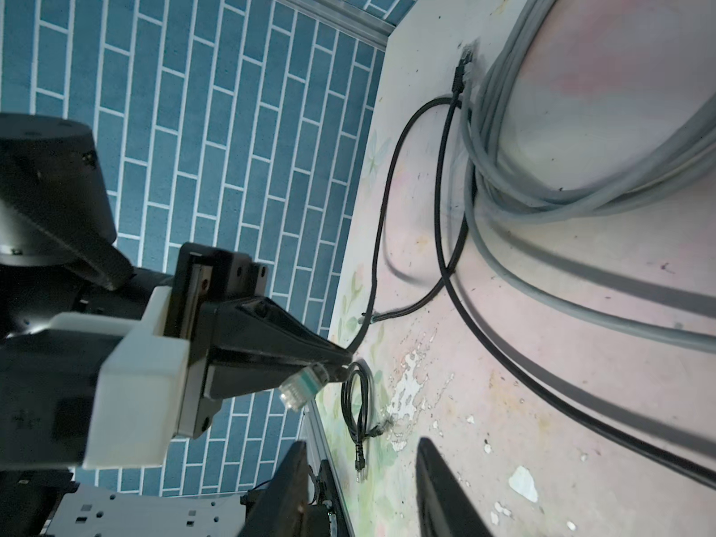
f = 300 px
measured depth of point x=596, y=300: 16.8 cm
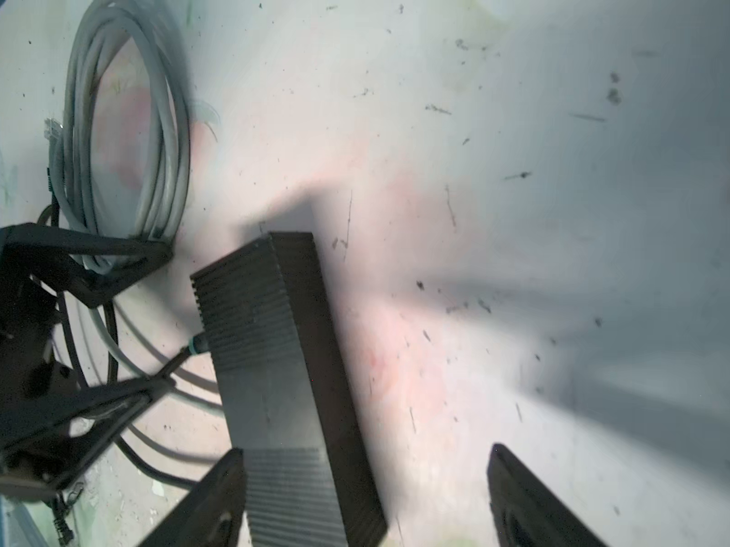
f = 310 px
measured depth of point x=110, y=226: 27.5 cm
